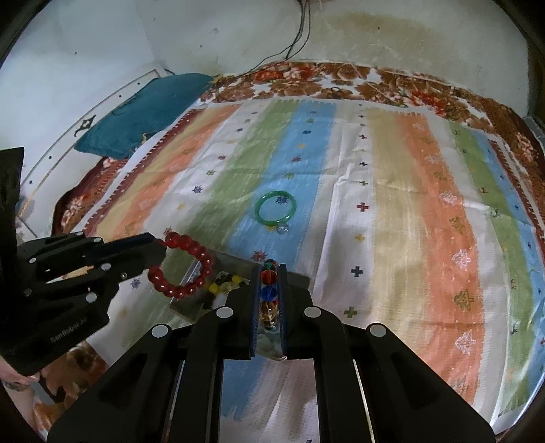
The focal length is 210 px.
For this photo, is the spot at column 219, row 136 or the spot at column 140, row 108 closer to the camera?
The spot at column 219, row 136 sits closer.
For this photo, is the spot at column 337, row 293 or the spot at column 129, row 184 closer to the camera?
The spot at column 337, row 293 sits closer.
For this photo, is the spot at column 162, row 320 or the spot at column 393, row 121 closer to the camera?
The spot at column 162, row 320 sits closer.
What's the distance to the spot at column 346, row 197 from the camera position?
It's roughly 341 millimeters from the lens.
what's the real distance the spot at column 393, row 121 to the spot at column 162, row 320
About 712 millimeters, straight-line.
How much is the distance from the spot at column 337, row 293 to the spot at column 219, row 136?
Around 512 millimeters.
